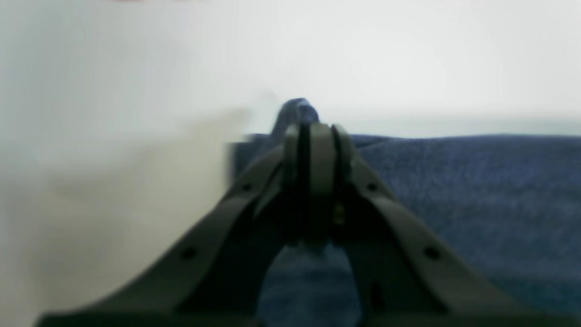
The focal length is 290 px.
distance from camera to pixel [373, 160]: 13.8 cm
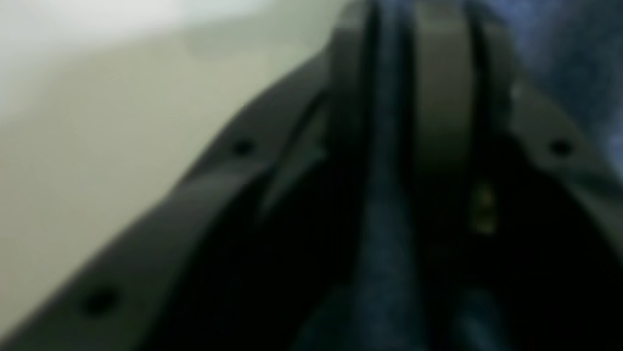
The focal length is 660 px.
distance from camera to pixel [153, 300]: 6.5 cm
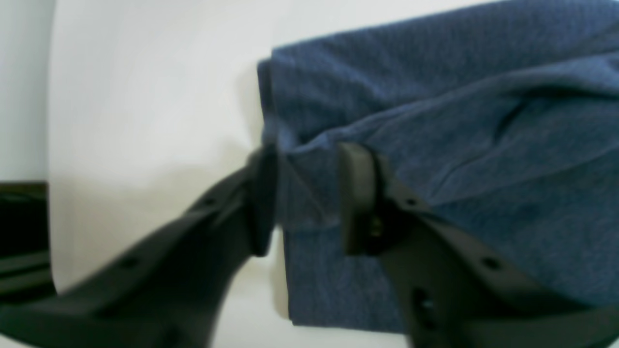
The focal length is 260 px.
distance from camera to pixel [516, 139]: 13.0 cm
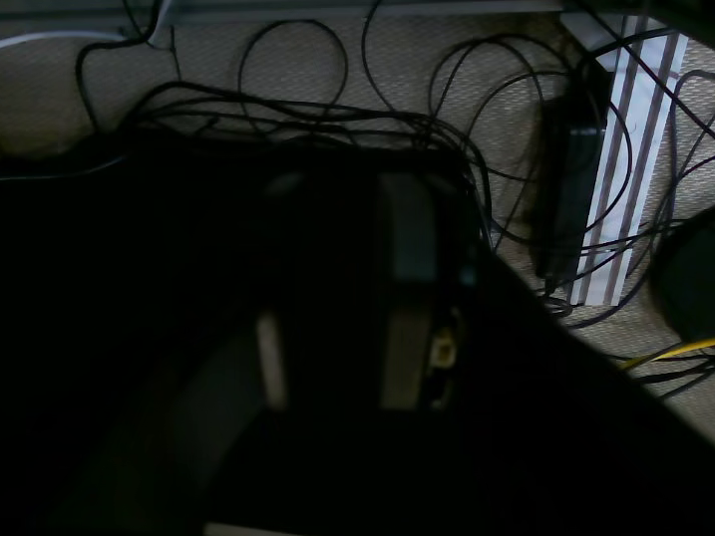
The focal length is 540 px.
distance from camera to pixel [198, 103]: 65.2 cm
